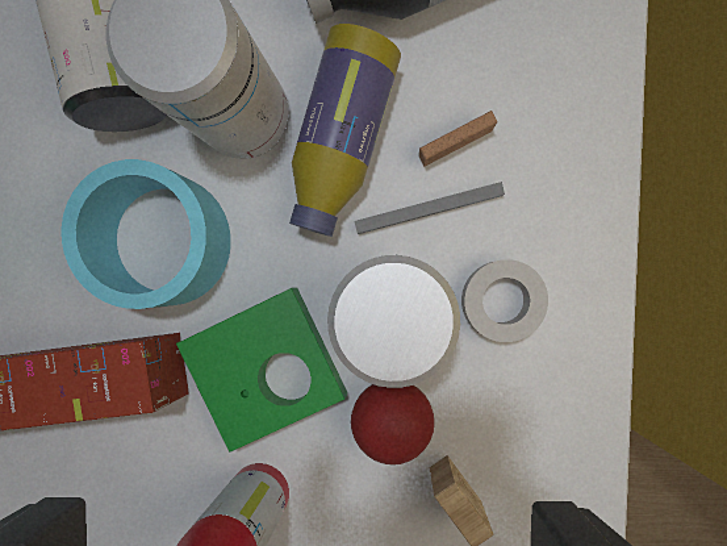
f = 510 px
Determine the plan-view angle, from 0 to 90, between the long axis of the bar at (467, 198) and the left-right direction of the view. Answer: 14 deg
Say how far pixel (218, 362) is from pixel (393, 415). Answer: 13.0 centimetres
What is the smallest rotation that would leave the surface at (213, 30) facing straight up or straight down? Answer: 0 deg
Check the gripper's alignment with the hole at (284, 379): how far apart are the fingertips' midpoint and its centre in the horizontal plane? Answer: 6.7 centimetres
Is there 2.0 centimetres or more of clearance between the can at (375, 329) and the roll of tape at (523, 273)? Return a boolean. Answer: false
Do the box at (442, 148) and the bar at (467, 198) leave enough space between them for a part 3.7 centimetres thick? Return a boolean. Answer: false
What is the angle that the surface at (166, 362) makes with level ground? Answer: 90 deg
